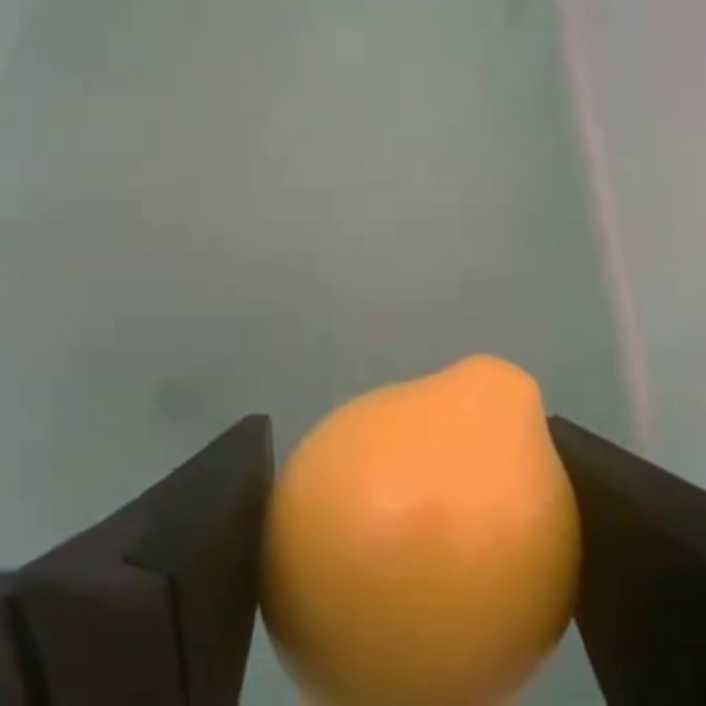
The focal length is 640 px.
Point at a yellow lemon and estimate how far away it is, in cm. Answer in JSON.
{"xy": [422, 542], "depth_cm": 7.4}
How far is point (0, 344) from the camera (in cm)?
12.1
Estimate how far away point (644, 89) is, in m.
0.120
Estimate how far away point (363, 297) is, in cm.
12.3
